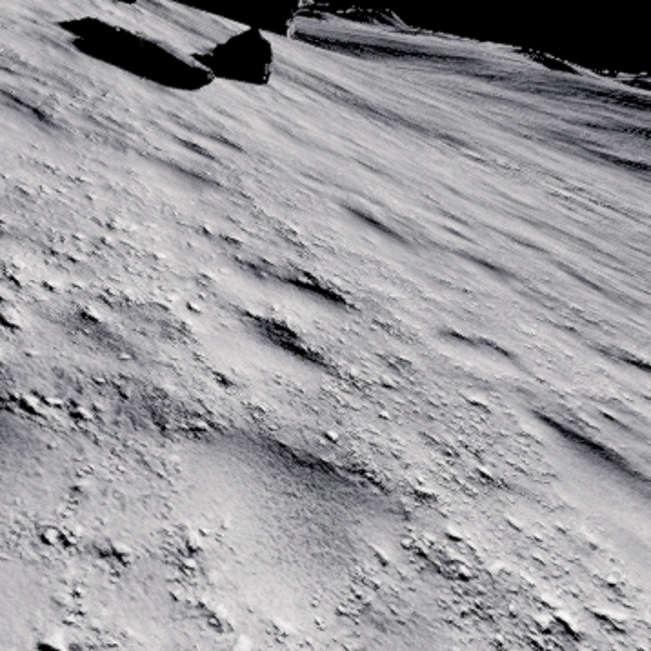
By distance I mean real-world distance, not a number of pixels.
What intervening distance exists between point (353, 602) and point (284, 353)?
1641mm

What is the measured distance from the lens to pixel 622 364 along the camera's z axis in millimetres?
6481

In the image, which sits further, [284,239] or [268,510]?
[284,239]

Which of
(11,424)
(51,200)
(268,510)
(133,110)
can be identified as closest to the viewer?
(11,424)

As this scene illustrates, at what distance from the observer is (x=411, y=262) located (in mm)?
6707

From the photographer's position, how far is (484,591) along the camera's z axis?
104 inches

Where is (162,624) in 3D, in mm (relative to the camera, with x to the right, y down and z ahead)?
(-518, 928, 1863)

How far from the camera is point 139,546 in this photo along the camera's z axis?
2049mm

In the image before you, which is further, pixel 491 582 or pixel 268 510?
pixel 491 582

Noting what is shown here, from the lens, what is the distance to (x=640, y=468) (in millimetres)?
4450

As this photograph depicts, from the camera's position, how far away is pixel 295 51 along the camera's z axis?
3008 centimetres

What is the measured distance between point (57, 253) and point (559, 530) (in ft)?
10.7

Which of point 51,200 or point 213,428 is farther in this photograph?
point 51,200

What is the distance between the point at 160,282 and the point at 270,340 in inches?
31.8

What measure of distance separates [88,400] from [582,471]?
3171 millimetres

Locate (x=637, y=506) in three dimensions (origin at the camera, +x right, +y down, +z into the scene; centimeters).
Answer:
(196, 113, 394)

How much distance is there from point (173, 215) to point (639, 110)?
61.7 m

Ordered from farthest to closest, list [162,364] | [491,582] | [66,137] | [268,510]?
1. [66,137]
2. [162,364]
3. [491,582]
4. [268,510]

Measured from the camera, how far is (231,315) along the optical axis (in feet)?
12.3

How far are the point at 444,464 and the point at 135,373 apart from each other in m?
1.75

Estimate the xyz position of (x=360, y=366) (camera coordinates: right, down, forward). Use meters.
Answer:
(0.22, 0.26, 3.92)

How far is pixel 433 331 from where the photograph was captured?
5087 mm

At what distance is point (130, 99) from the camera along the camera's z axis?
7677mm
